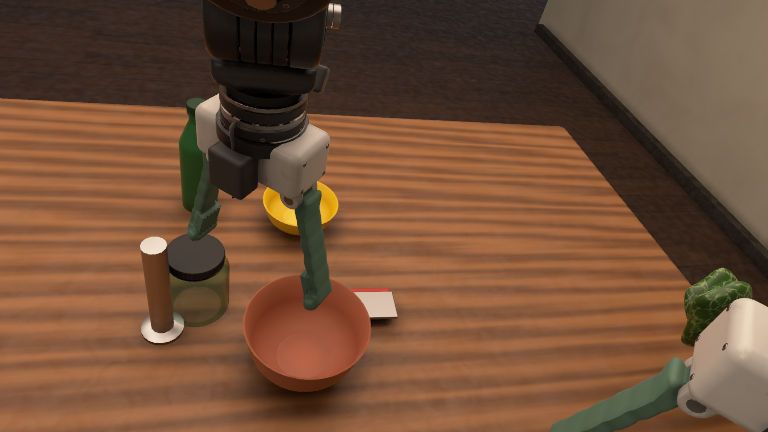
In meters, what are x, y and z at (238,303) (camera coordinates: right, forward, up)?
(-0.235, 0.865, -0.141)

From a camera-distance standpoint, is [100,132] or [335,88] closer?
[100,132]

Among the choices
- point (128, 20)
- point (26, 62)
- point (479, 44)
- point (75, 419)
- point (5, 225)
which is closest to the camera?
point (75, 419)

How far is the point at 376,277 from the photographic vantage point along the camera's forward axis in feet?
3.174

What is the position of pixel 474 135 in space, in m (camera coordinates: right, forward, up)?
(0.238, 1.404, 0.211)

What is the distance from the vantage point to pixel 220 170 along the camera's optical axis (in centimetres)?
39.5

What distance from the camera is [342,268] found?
0.967 m

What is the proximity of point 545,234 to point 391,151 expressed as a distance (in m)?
0.400

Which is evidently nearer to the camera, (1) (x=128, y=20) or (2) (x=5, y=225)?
(2) (x=5, y=225)

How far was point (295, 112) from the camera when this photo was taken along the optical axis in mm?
382

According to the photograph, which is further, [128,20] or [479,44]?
[479,44]

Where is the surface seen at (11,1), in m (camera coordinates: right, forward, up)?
(-2.170, 3.117, 1.249)

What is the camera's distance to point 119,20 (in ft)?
10.538

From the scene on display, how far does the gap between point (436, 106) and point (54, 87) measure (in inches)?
79.44

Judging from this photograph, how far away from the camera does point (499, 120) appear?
326.1 centimetres

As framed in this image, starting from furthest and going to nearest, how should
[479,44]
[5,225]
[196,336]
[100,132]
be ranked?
[479,44] → [100,132] → [5,225] → [196,336]

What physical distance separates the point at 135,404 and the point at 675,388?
2.190 ft

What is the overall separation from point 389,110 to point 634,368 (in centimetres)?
235.4

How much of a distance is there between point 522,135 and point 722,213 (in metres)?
2.021

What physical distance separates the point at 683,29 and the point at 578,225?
2.648 metres

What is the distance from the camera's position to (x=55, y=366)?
2.391 feet

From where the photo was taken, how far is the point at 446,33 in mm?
4102

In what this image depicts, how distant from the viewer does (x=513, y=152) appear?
54.39 inches
